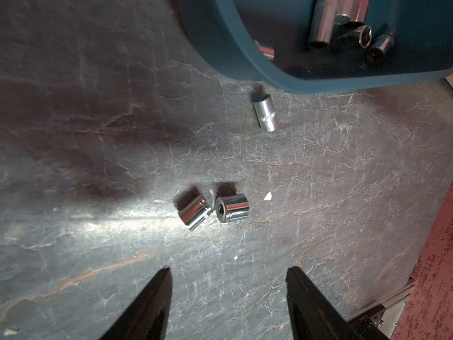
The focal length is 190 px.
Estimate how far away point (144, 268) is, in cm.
14.2
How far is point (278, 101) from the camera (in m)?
0.161
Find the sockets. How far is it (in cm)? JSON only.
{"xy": [231, 207], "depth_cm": 14.5}
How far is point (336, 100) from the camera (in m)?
0.196
